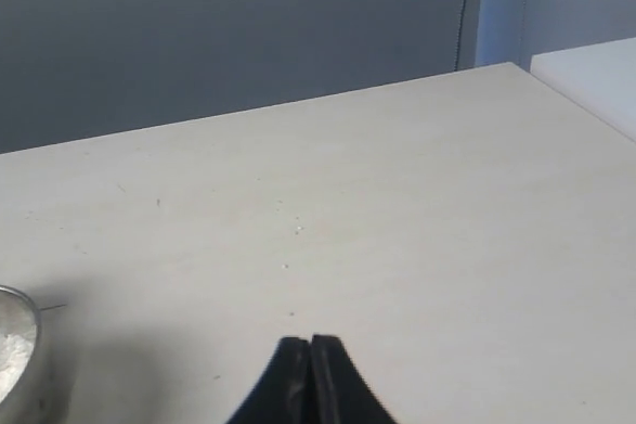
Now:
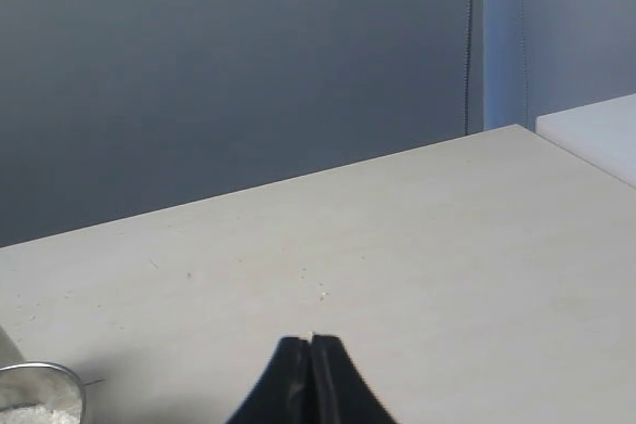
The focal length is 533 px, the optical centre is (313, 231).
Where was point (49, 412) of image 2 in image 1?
[3, 336]
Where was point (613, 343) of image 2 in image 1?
[594, 290]
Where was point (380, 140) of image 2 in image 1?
[367, 72]
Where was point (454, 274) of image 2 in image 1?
[437, 214]
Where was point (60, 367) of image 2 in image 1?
[14, 290]
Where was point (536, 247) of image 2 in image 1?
[523, 190]
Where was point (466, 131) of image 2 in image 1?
[457, 65]
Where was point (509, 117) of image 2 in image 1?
[502, 53]
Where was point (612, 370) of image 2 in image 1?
[591, 317]
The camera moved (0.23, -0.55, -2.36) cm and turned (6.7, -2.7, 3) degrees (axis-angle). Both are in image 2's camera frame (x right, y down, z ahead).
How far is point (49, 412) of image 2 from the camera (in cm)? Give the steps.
Same point in image 1: (3, 336)
Lens distortion: small
Corrected for the turn = (3, 336) rotated by (-6.7, 2.7, -3) degrees = (34, 415)
Disparity in x = 34 − 49 = -15 px
Pixels from centre = 34 − 313 = -279 px
Depth = (focal length × move right − pixels from centre × move ahead) / disparity = (533 × 0.23 − (-279) × (-2.36)) / (-15) = (122.59 − 658.44) / (-15) = -535.85 / (-15) = 35.7 cm
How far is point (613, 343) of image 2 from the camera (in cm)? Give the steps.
Same point in image 1: (594, 290)
Lens distortion: small
Corrected for the turn = (594, 290) rotated by (-6.7, 2.7, -3) degrees = (637, 340)
Disparity in x = 637 − 613 = 24 px
Pixels from centre = 637 − 313 = 324 px
Depth = (focal length × move right − pixels from centre × move ahead) / disparity = (533 × 0.23 − 324 × (-2.36)) / 24 = (122.59 − (-764.64)) / 24 = 887.23 / 24 = 37.0 cm
